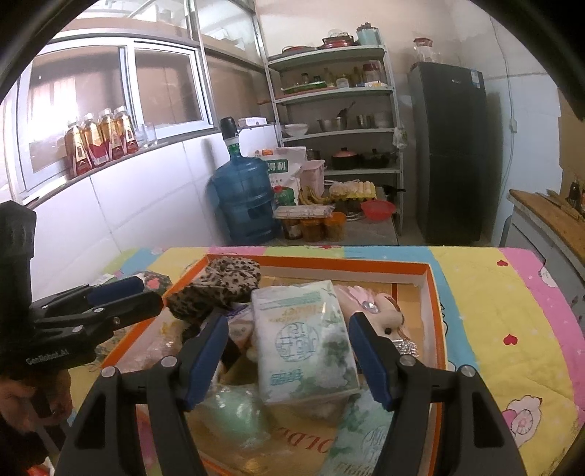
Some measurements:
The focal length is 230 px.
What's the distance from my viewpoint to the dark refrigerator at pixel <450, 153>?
The camera is 47.3 inches from the dark refrigerator at pixel <450, 153>.
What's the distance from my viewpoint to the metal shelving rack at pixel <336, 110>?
The camera is 67.1 inches from the metal shelving rack at pixel <336, 110>.
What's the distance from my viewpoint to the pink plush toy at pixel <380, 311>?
The camera is 5.8 inches from the pink plush toy at pixel <380, 311>.
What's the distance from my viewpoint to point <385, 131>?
The camera is 64.8 inches from point <385, 131>.
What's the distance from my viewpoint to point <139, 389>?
The camera is 2.4 inches from point <139, 389>.
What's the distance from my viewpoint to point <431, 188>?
The camera is 54.9 inches from point <431, 188>.
